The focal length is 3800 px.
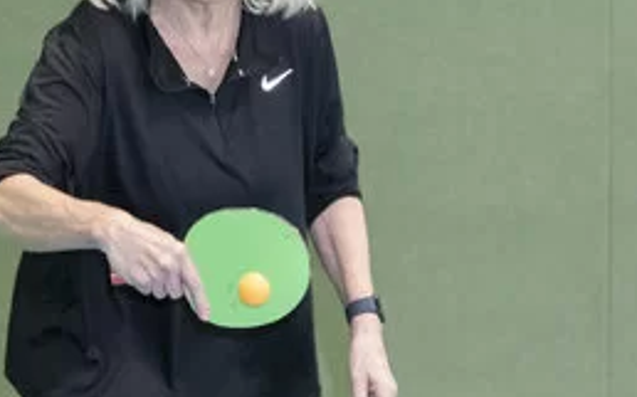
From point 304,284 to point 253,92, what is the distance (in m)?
0.39

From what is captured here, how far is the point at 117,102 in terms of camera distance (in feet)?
19.2

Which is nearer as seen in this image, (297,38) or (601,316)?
(297,38)

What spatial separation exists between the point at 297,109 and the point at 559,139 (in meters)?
3.11

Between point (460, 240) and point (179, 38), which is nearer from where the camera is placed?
point (179, 38)

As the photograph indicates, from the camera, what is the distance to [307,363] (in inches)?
235

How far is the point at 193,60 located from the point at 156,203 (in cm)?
25

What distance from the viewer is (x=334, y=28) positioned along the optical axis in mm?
9118

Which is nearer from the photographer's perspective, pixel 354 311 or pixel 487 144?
pixel 354 311

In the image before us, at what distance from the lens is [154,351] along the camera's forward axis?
580cm

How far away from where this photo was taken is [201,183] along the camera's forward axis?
5851 millimetres

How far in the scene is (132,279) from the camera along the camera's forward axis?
17.4 feet

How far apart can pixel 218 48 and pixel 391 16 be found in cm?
311

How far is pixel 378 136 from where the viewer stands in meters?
9.12

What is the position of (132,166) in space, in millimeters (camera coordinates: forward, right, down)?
(5859, -287, -49)

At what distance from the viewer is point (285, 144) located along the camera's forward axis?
19.6 feet

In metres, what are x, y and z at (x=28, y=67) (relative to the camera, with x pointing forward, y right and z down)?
(9.24, -0.71, -0.32)

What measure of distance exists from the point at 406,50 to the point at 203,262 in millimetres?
3517

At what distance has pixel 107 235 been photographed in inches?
210

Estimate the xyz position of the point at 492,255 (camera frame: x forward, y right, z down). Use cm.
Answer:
(914, 42, 14)

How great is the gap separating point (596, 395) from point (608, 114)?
27.2 inches
